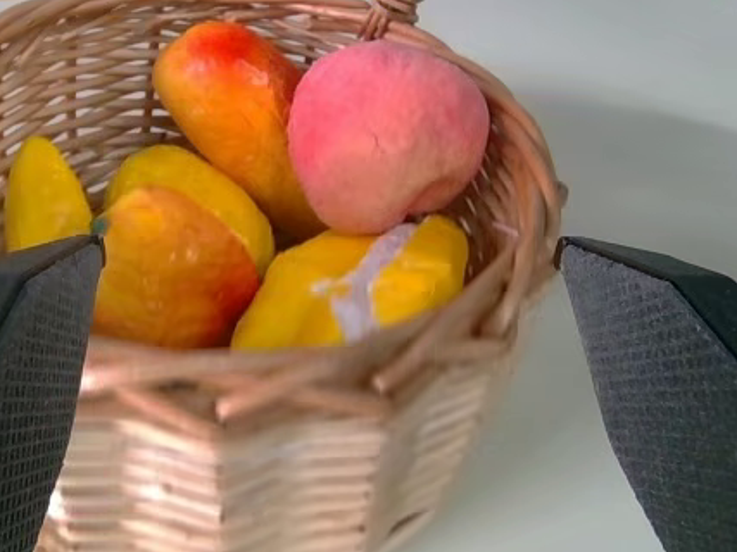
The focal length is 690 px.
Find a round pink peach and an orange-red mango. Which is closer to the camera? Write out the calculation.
Round pink peach: pixel (389, 135), depth ≈ 20.3 cm
Orange-red mango: pixel (230, 106), depth ≈ 24.7 cm
Depths: 20.3 < 24.7
Answer: round pink peach
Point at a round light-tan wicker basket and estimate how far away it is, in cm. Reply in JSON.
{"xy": [233, 483], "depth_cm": 13.7}
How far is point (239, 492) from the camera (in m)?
0.140
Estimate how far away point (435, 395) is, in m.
0.140
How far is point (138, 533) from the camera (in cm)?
15.2
